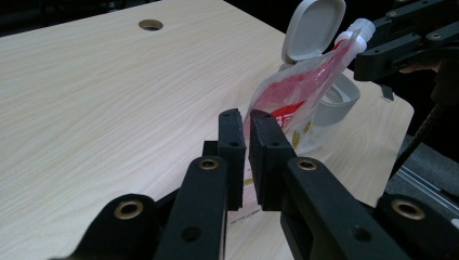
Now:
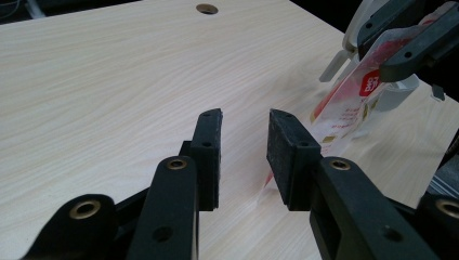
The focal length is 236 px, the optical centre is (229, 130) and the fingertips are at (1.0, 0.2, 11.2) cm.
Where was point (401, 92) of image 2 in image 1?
[344, 106]
